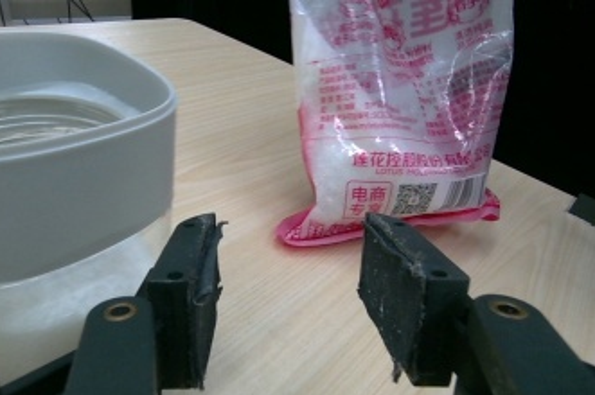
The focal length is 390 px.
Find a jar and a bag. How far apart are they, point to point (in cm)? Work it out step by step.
Jar: pixel (15, 180), depth ~ 8.3 cm
Bag: pixel (401, 115), depth ~ 23.1 cm
Gap across the image ~ 14.6 cm
Depth gap = 23.1 - 8.3 = 14.8 cm
Total distance = sqrt(gap across the image**2 + depth gap**2) = sqrt(14.6**2 + 14.8**2) = 20.8 cm
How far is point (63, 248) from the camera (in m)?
0.100
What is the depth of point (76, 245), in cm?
10.2
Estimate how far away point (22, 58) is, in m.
0.128
